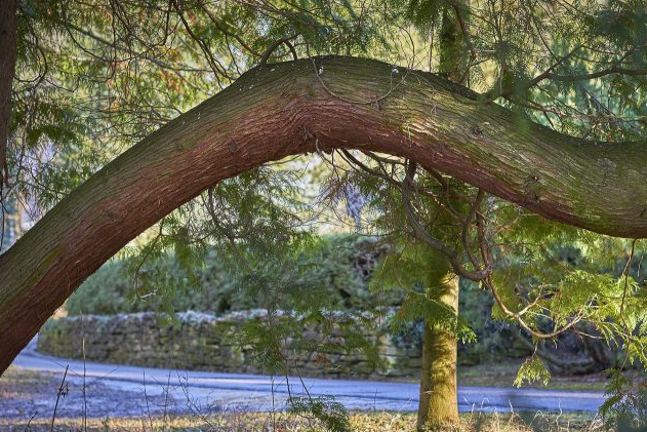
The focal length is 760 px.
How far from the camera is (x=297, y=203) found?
607cm

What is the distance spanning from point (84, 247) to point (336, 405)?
5.98ft

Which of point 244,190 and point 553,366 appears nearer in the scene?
point 244,190

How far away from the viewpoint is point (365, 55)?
17.6 ft

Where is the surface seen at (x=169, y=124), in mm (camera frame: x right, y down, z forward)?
(-809, -480, 4047)

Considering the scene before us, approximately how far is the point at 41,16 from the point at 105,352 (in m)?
15.8

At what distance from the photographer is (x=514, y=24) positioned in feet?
15.3

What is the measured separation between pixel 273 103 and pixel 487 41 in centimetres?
197

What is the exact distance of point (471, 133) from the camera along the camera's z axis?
3423 millimetres

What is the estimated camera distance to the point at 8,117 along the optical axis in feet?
15.5

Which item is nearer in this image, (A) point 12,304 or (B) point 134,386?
(A) point 12,304

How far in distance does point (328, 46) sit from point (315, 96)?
129 centimetres

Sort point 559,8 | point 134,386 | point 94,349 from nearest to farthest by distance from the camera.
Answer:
1. point 559,8
2. point 134,386
3. point 94,349

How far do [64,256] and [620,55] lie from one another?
11.6ft

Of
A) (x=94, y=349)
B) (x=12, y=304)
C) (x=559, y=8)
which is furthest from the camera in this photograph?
(x=94, y=349)

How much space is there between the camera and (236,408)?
9572mm

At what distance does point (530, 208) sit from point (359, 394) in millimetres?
9153

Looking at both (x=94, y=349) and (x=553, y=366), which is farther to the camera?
(x=94, y=349)

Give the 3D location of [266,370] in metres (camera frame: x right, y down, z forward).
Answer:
(-0.39, 1.05, 5.14)

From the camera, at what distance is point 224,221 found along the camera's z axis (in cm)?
582

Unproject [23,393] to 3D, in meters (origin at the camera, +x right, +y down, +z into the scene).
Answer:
(-4.83, 2.86, 12.37)

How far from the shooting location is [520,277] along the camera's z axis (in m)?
6.19

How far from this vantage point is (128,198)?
3.94 metres
